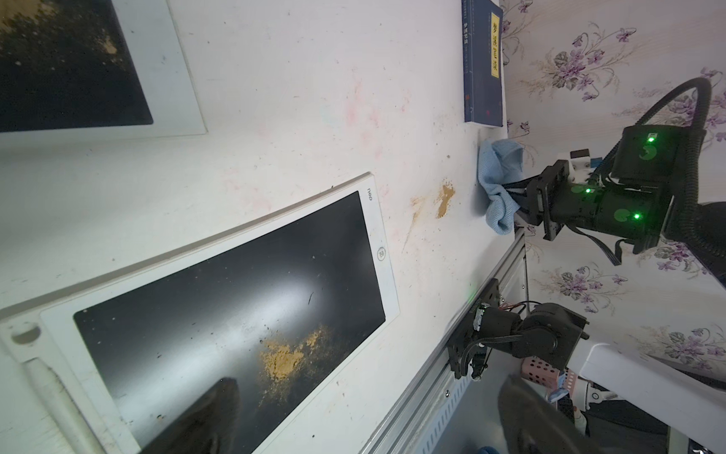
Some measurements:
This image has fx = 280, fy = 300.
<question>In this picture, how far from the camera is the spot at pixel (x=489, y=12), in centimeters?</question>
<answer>46.7</answer>
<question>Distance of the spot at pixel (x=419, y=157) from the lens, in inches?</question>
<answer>14.0</answer>
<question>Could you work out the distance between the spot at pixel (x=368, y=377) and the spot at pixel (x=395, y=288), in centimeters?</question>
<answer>9.4</answer>
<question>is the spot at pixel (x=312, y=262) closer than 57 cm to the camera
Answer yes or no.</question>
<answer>yes</answer>
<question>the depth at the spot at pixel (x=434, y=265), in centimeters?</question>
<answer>39.3</answer>
